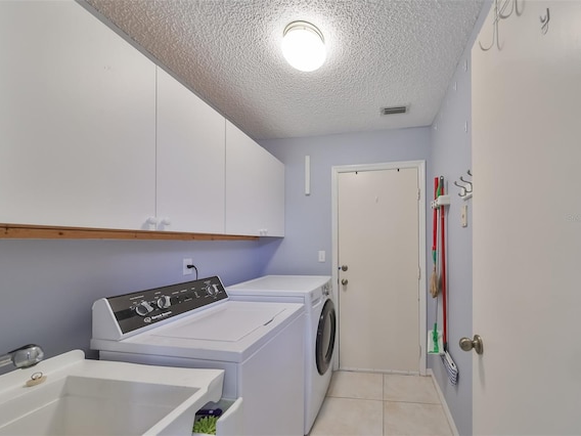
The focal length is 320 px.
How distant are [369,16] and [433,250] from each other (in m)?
1.80

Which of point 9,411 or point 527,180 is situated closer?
point 527,180

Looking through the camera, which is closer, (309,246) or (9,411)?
(9,411)

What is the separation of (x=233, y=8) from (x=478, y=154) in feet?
4.01

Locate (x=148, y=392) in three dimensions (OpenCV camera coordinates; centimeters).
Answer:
(-44, 54, 97)

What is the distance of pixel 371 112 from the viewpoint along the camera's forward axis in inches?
108

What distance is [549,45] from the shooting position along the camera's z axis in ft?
2.11

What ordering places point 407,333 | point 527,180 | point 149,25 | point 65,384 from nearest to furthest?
point 527,180 < point 65,384 < point 149,25 < point 407,333

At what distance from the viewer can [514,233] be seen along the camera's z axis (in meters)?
0.80

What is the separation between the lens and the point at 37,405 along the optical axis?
97 cm

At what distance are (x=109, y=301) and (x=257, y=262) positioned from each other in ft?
6.80

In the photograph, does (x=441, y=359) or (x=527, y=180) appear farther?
(x=441, y=359)

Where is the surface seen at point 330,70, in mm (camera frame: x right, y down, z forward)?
(249, -929, 2022)

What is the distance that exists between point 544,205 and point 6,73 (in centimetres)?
129

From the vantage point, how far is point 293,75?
6.78ft

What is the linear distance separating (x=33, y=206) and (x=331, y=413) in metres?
2.41

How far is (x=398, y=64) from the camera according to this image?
1997 millimetres

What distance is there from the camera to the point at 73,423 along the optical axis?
1019 millimetres

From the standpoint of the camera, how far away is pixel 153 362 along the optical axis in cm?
121

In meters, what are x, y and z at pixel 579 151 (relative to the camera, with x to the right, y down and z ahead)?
(0.48, -0.11, 0.56)

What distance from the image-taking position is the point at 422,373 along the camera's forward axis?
120 inches

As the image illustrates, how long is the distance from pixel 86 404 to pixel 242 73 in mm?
1883

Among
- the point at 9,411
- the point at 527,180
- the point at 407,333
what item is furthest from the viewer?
the point at 407,333
